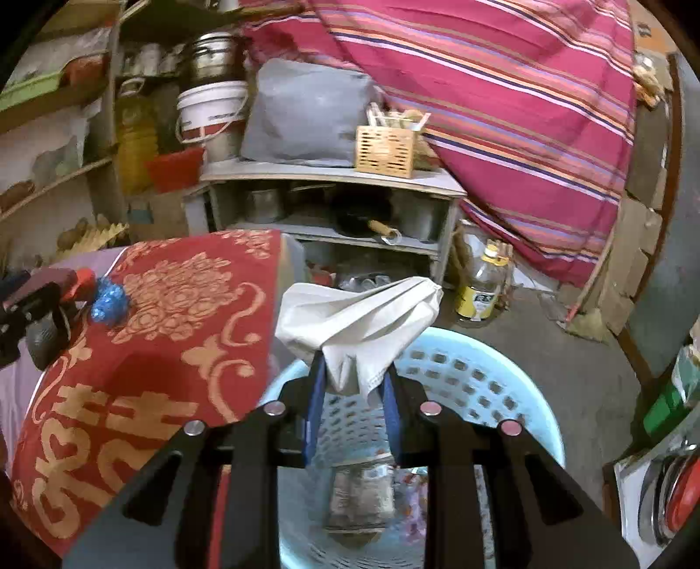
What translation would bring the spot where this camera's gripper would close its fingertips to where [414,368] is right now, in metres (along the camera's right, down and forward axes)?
(0.067, 0.051, 0.146)

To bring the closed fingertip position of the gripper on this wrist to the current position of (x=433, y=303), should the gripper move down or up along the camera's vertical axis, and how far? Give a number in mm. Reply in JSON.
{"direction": "up", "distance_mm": 28}

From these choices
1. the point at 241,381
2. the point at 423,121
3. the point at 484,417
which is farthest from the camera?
the point at 423,121

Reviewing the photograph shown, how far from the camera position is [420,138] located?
706 millimetres

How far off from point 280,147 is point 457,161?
0.63m

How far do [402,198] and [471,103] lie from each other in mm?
476

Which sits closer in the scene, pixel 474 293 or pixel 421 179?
pixel 421 179

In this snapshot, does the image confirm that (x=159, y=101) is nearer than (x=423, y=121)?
No

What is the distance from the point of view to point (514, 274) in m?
1.20

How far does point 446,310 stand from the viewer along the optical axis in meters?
1.06

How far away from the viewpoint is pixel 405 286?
0.14 m

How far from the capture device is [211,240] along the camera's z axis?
44.1 centimetres

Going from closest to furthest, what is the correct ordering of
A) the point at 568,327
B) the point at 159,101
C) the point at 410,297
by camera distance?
the point at 410,297 → the point at 159,101 → the point at 568,327

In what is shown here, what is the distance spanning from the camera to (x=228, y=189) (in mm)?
799

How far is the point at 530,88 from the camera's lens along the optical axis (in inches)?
25.11

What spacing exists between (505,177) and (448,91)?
391 millimetres

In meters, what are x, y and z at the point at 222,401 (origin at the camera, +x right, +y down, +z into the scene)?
(-0.109, 0.096, 0.194)

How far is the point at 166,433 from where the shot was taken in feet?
0.52

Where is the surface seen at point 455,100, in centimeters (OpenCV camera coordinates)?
(37.2, -66.4, 73.8)

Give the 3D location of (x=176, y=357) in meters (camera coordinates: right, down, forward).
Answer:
(-0.179, 0.072, 0.229)

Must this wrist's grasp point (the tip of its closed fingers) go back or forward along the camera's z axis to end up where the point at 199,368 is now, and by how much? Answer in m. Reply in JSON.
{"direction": "forward", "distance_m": 0.091}

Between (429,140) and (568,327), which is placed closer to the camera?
(429,140)

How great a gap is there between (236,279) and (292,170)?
19.09 inches

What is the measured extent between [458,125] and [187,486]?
1.07m

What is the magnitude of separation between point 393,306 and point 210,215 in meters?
0.87

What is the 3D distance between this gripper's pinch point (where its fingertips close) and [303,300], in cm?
4.3

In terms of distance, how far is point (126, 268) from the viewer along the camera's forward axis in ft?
1.18
